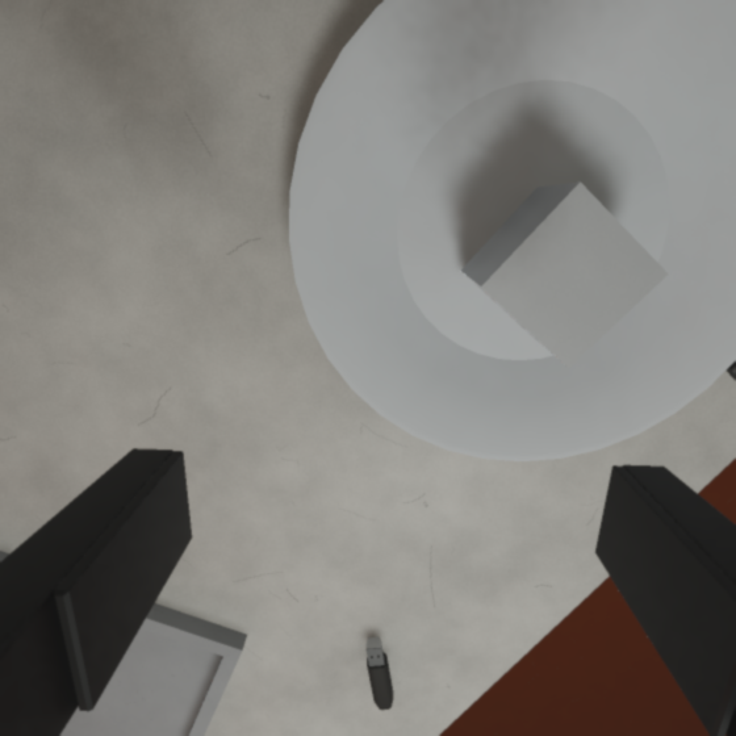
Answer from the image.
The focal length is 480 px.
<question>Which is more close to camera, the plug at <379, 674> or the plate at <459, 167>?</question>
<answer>plate</answer>
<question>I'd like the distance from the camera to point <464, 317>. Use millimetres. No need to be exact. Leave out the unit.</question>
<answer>199</answer>
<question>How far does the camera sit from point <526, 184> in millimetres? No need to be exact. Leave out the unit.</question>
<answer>182</answer>
